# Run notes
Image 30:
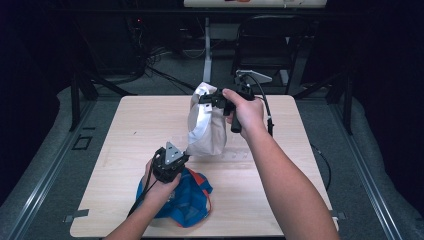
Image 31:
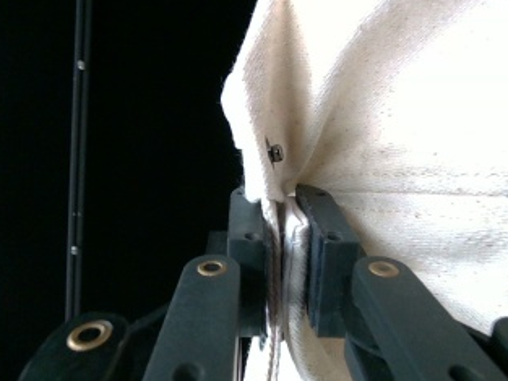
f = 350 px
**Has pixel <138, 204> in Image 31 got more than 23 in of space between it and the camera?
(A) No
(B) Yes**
B

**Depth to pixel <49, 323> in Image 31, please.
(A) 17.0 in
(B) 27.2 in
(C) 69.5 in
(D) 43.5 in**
D

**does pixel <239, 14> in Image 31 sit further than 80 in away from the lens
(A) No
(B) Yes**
A

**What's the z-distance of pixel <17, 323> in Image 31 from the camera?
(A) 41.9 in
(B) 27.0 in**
A

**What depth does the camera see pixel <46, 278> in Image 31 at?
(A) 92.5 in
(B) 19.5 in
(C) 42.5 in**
C

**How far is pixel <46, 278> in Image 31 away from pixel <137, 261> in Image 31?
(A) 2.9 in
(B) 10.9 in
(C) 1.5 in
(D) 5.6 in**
B

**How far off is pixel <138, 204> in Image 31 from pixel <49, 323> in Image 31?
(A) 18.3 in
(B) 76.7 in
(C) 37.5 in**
A

